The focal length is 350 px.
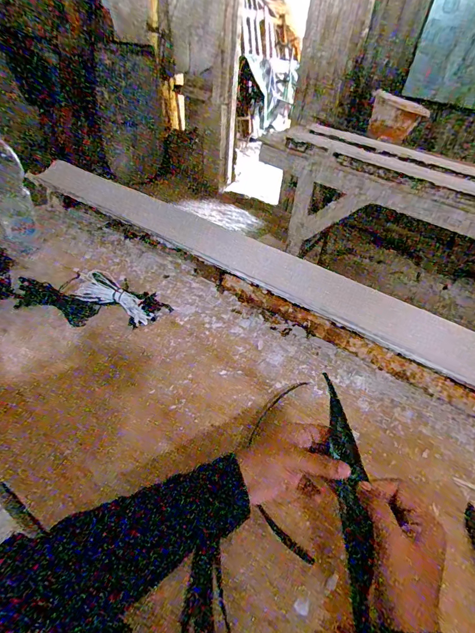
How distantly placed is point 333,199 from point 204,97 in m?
1.621

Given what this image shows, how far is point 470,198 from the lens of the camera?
116.6 cm

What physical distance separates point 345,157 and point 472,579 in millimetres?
1299

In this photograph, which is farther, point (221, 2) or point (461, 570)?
point (221, 2)

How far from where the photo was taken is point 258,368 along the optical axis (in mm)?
541

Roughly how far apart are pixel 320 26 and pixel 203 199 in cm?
132.2

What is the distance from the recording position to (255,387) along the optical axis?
51.4 cm

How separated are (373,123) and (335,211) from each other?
20.48 inches

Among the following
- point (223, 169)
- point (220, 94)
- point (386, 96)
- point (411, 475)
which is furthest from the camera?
point (223, 169)

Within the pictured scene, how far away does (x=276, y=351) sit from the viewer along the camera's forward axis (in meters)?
0.574

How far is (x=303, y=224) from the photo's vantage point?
4.910 ft

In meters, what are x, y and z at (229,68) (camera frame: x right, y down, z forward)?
(-0.052, -1.623, 2.275)

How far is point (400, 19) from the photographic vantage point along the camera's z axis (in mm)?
1727

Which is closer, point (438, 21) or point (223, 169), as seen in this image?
point (438, 21)

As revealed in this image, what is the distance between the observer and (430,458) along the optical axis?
18.05 inches

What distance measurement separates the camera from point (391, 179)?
4.122 feet

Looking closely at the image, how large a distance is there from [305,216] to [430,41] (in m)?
1.148

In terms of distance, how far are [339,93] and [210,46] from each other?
1002mm

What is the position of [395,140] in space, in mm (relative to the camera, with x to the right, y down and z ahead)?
(721, -805, 1586)

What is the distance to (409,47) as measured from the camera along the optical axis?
1805 millimetres

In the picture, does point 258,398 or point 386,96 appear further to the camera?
point 386,96

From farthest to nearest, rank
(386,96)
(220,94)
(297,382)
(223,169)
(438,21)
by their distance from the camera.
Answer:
1. (223,169)
2. (220,94)
3. (438,21)
4. (386,96)
5. (297,382)

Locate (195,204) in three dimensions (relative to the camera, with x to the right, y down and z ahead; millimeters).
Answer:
(-326, -863, 2671)
